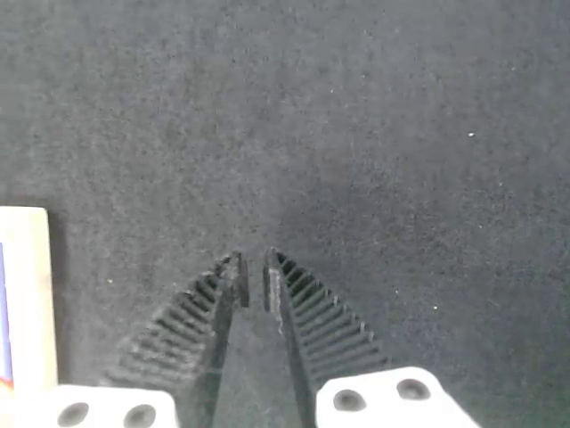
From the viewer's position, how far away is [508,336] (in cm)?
14.6

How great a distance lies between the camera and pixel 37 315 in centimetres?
13.7

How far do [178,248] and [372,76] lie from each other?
0.291 feet

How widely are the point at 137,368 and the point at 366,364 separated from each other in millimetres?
45

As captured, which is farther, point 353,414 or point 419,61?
point 419,61

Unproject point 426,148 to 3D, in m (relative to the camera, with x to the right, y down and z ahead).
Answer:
(0.050, -0.020, 0.138)

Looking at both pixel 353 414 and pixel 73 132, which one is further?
pixel 73 132

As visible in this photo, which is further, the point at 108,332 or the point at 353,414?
the point at 108,332

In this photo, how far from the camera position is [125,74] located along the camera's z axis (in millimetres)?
135

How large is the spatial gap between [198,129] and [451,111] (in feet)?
0.282

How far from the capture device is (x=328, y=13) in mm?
133

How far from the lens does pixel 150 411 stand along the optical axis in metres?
0.071

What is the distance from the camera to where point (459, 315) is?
145mm

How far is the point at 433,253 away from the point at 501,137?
0.149 feet

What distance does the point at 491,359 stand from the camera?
0.147 m

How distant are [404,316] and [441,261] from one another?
0.076 feet

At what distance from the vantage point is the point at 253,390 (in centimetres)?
14.7

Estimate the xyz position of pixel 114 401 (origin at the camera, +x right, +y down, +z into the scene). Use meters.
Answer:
(-0.029, 0.034, 0.072)

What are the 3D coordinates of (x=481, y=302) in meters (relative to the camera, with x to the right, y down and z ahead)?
(0.072, 0.034, 0.144)

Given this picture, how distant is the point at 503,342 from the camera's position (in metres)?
0.146

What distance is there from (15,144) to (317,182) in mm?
103
